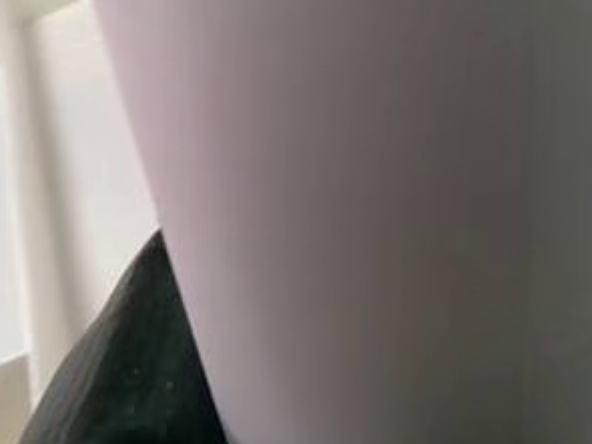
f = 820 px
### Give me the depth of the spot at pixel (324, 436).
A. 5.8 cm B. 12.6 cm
A. 5.8 cm

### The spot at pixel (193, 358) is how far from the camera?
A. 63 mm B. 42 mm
A. 63 mm

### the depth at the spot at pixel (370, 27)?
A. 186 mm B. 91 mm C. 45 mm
C. 45 mm

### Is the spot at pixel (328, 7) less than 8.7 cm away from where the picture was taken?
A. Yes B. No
A. Yes

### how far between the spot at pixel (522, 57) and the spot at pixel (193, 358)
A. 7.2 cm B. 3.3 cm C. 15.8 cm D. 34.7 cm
B. 3.3 cm

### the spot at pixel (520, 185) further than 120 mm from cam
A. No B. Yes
A. No

